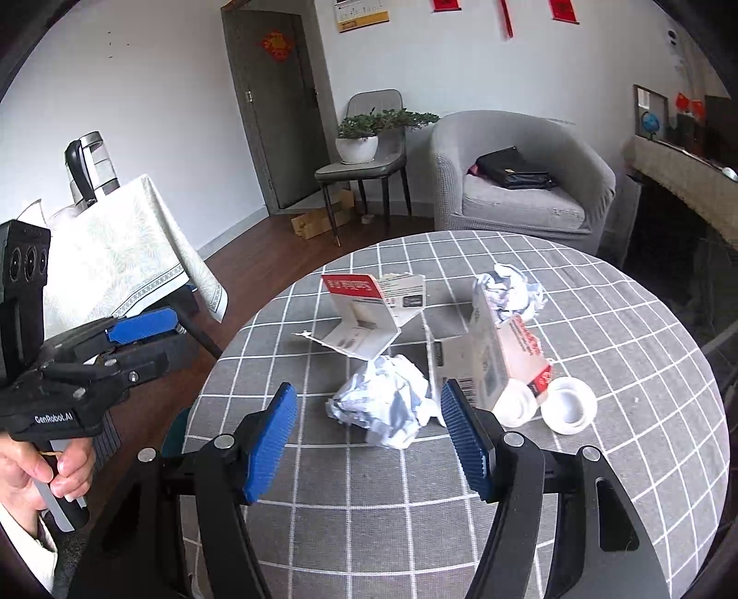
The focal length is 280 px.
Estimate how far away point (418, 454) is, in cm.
15.0
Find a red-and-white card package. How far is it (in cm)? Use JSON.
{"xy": [364, 317], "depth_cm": 21.7}
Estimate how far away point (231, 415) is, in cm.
18.6
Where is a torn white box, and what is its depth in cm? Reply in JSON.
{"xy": [488, 363], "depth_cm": 15.1}
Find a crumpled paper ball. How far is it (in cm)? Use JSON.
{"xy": [382, 406], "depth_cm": 14.5}
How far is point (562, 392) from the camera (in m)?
0.157
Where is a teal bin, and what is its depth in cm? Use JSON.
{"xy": [177, 428], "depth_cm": 45.6}
